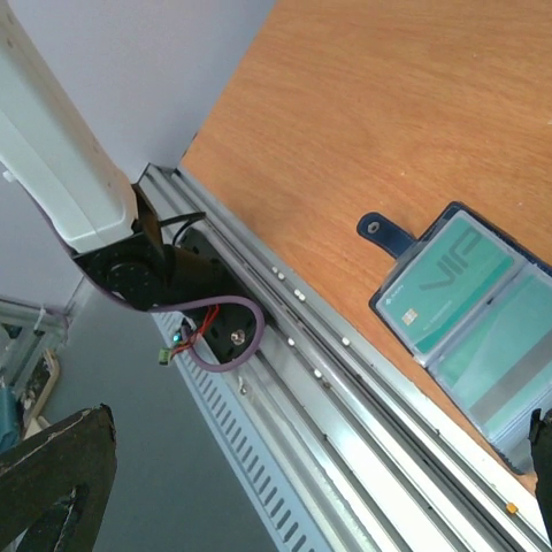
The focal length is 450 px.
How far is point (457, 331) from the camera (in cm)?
29.4
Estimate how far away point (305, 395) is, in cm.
37.1
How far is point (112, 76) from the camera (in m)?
0.618
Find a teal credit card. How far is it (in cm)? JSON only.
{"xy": [464, 265], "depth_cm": 30.3}
